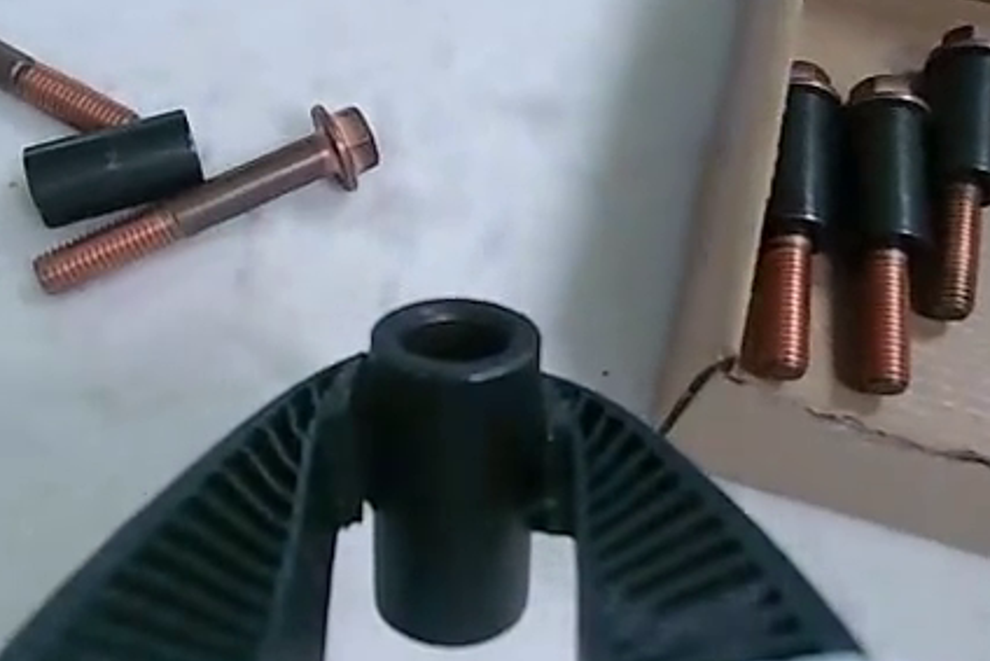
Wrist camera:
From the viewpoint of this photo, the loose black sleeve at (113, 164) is 217mm away.
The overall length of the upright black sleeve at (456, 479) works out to 42mm.
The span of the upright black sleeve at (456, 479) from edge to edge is 21mm.
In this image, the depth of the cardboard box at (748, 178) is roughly 192mm.
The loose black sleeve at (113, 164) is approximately 17mm in width.
